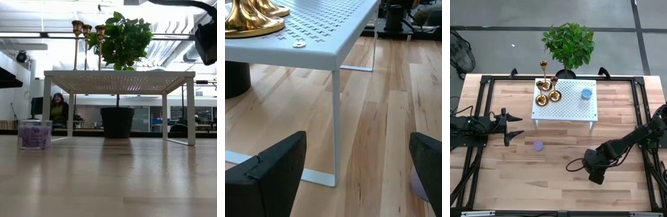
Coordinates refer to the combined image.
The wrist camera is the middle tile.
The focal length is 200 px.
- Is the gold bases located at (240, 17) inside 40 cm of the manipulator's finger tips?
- Yes
